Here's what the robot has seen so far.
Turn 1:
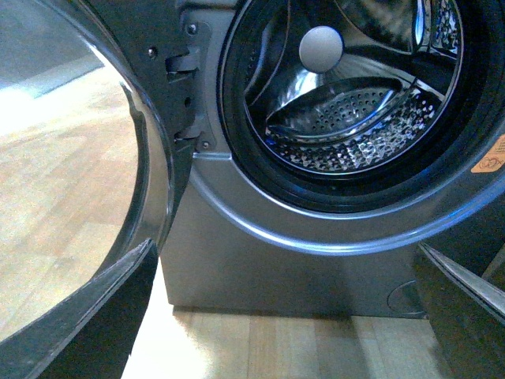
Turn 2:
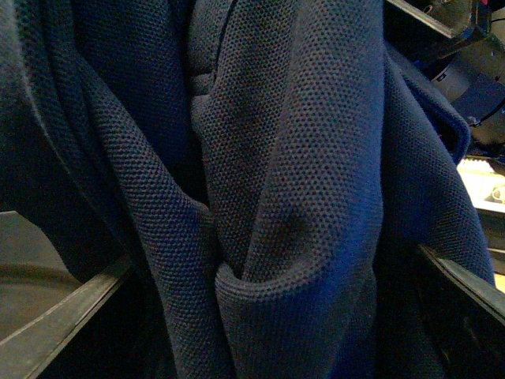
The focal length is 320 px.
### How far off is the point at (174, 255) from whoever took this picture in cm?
6.5 centimetres

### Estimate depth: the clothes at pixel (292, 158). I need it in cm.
6.0 centimetres

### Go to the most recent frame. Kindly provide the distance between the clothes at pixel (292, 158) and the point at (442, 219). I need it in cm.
5.9 centimetres

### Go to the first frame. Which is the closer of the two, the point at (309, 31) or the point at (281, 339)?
the point at (281, 339)

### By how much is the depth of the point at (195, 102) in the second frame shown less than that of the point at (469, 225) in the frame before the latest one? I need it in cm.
43.1 centimetres

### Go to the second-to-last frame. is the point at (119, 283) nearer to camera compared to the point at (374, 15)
yep

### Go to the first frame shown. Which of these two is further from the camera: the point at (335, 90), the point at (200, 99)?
the point at (335, 90)

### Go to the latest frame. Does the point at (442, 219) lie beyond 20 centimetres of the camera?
nope

